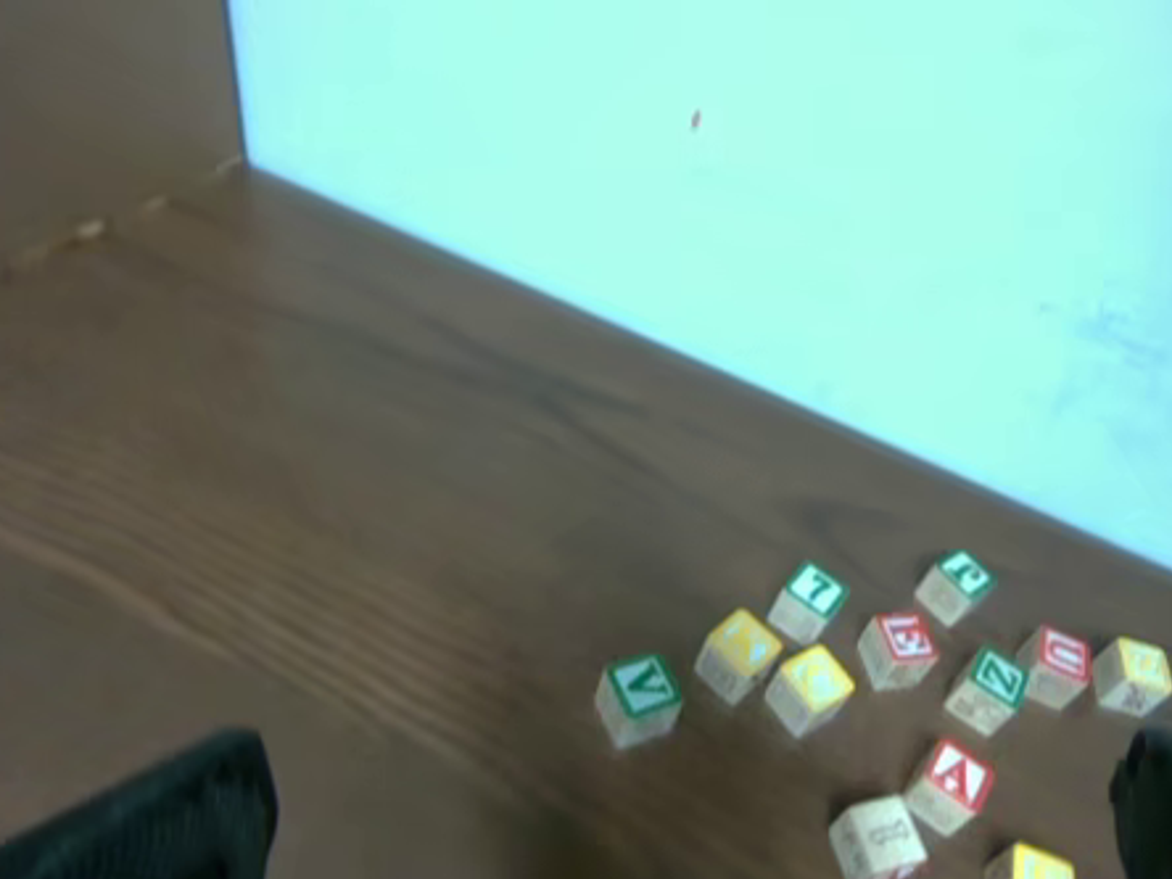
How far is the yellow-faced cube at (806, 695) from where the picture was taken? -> 0.426 metres
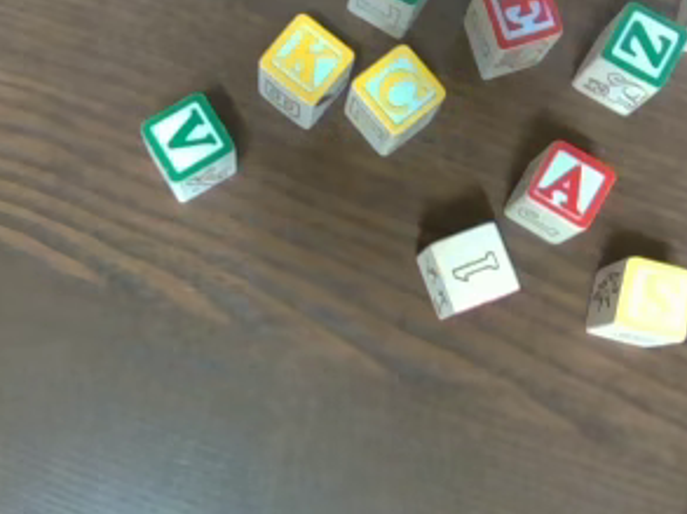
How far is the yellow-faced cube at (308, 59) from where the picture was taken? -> 0.320 metres
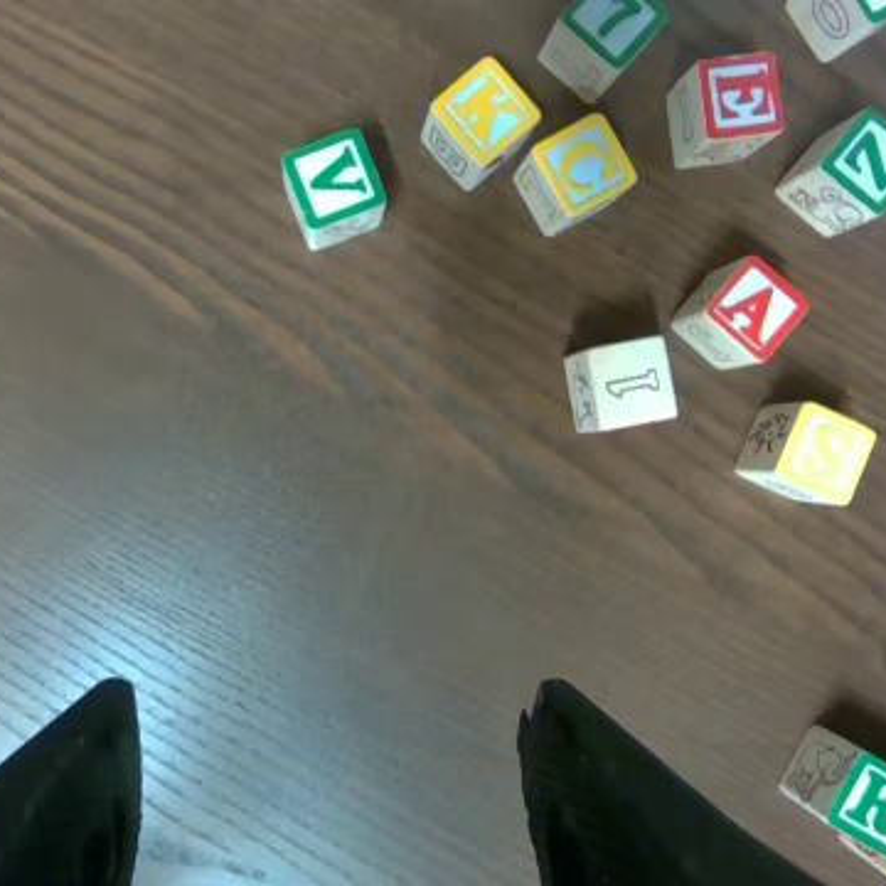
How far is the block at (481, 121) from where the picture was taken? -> 0.288 metres
